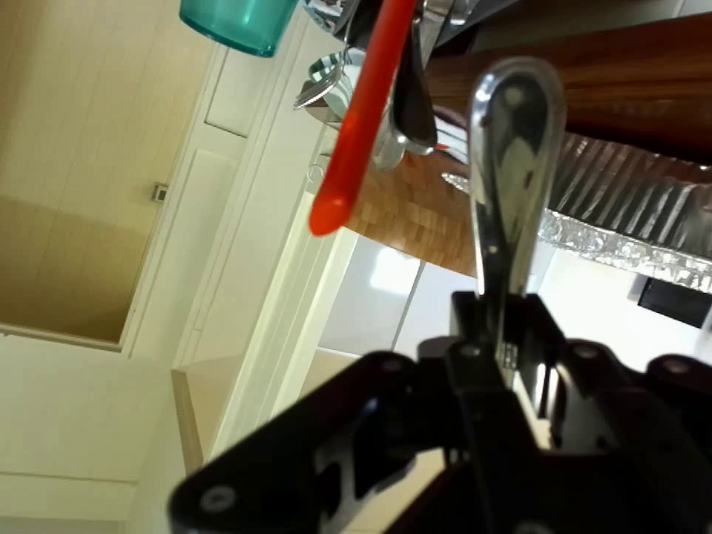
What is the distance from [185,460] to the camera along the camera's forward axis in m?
1.740

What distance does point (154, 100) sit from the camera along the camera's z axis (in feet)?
9.655

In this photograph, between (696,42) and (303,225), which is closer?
(696,42)

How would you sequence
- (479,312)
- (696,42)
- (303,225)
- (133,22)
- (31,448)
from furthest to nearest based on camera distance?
(133,22) → (31,448) → (303,225) → (696,42) → (479,312)

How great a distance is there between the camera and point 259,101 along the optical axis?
2095 mm

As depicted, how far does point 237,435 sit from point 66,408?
3.680 feet

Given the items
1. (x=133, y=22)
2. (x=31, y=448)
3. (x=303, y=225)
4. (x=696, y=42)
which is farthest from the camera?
(x=133, y=22)

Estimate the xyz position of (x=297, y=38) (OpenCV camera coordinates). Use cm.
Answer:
(-21.1, -84.0, 202.3)

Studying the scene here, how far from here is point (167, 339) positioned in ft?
7.162

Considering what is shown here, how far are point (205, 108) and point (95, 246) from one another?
51.39 inches

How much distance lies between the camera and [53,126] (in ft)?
9.248

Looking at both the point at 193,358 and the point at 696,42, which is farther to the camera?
the point at 193,358

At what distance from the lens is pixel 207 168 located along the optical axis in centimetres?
210.6

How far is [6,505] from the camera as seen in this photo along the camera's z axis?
2.109 metres

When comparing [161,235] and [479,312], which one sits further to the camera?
[161,235]

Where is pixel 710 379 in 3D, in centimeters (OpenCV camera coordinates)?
(7.5, 2.4, 11.0)

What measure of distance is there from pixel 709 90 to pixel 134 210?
10.050 ft

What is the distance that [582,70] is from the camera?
1.044 feet

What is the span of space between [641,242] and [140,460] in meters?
2.314

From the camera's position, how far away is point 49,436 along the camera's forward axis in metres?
2.096

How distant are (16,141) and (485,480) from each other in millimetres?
3241

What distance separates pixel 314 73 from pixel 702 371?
63.8 cm

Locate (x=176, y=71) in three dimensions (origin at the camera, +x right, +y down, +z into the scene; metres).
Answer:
(-0.942, -1.031, 2.953)
